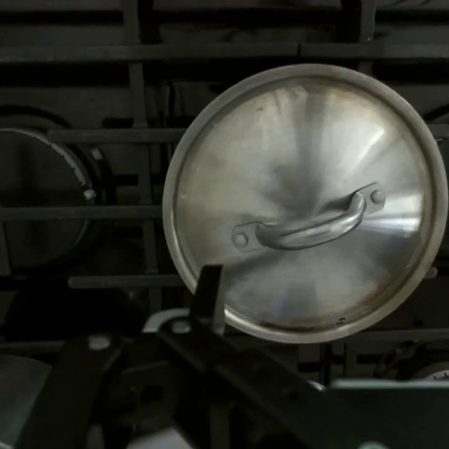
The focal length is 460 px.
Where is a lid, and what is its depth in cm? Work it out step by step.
Location: (307, 184)
Endpoints: (204, 110), (408, 294)
Apparent span = √((408 - 204)² + (294 - 110)²) = 275 px
Real span ≈ 19.2 cm
Distance = focal length · real span / apparent span = 460 · 19.2 / 275 = 32.1 cm
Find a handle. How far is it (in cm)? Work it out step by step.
Location: (290, 237)
Endpoints: (238, 248), (385, 202)
Apparent span = √((385 - 238)² + (248 - 202)²) = 154 px
Real span ≈ 10.4 cm
Distance = focal length · real span / apparent span = 460 · 10.4 / 154 = 31.1 cm
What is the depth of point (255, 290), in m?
0.327
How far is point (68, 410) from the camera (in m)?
0.087
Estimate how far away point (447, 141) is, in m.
0.336
